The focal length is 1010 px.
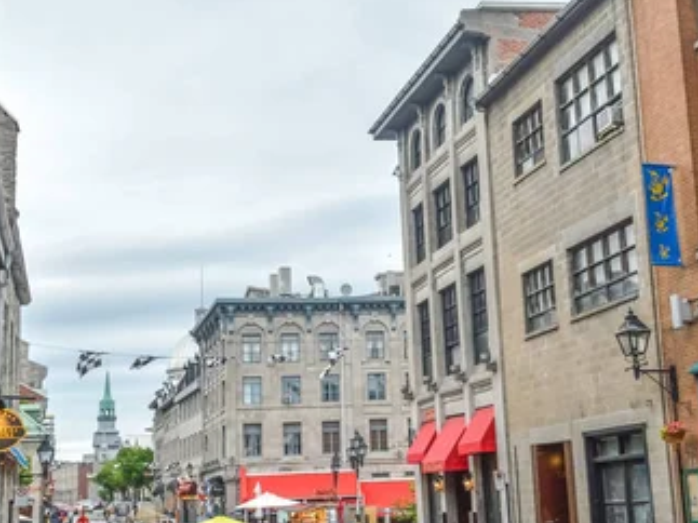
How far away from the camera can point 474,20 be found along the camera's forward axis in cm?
2717

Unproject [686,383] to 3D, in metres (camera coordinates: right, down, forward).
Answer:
(6.09, 2.20, 17.88)

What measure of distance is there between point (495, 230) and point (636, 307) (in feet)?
23.5

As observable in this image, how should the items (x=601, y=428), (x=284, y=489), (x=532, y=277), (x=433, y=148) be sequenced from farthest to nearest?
(x=284, y=489) > (x=433, y=148) > (x=532, y=277) > (x=601, y=428)

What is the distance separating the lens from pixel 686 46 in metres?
18.5

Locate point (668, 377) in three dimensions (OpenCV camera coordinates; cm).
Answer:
(590, 213, 1829)

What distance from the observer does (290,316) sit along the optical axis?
61377mm

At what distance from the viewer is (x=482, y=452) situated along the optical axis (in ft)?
86.7

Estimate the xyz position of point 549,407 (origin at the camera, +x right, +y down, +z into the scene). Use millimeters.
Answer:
(4598, 3335, 22806)

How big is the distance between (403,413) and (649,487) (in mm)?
40253

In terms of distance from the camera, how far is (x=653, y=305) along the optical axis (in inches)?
750

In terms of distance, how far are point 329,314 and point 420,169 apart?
30404mm

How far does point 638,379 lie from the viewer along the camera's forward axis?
1919 cm

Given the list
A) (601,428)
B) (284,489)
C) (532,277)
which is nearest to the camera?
(601,428)

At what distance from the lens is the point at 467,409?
2745 centimetres

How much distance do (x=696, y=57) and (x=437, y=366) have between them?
44.4 ft

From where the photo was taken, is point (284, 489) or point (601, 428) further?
point (284, 489)

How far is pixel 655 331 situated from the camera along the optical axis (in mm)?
18886

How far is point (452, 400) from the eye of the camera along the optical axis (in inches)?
1131

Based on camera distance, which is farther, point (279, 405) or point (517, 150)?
point (279, 405)

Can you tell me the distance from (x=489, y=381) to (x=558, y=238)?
5.06m

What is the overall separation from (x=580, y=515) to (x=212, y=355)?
45174 millimetres

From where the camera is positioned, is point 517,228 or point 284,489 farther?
point 284,489
